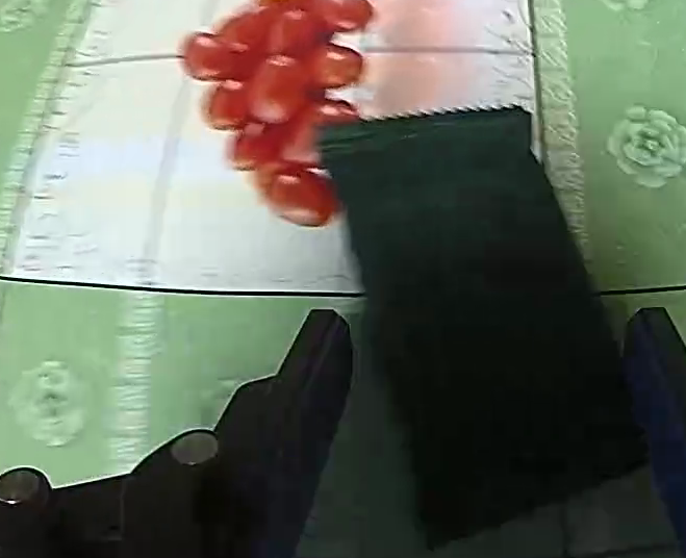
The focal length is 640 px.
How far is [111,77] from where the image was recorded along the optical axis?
176 millimetres

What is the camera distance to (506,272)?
5.46 inches

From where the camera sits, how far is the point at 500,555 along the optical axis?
120mm

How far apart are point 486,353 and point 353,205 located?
0.046 m

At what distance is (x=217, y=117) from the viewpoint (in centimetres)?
16.4

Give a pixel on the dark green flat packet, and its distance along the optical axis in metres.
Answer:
(482, 319), 0.136 metres

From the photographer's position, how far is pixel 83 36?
0.603 ft

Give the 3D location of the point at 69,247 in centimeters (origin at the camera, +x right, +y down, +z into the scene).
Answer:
(-7.2, -0.5, 15.9)

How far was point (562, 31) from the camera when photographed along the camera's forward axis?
0.159m

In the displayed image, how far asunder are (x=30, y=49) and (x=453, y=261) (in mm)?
154

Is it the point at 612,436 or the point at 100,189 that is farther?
the point at 100,189

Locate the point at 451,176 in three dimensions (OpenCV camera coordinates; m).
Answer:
(0.025, -0.024, 0.148)

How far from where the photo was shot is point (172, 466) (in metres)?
0.083

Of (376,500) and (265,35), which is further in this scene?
(265,35)

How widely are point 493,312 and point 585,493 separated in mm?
44

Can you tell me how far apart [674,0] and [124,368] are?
0.181 metres

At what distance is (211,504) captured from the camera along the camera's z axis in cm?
8.0

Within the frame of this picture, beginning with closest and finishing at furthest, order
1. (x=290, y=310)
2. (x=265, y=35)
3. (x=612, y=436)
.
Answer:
1. (x=612, y=436)
2. (x=290, y=310)
3. (x=265, y=35)
